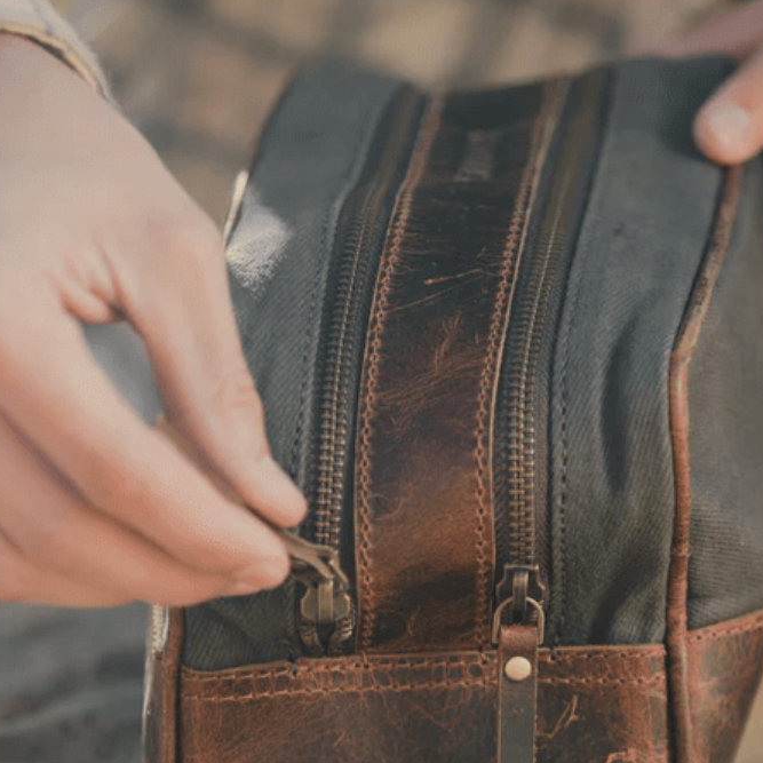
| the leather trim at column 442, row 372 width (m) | 0.03 |
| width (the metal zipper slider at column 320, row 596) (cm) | 1 |
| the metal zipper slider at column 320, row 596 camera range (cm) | 33 |
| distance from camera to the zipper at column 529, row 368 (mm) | 336 |
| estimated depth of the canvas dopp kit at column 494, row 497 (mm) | 333 |
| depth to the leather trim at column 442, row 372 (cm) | 34 |
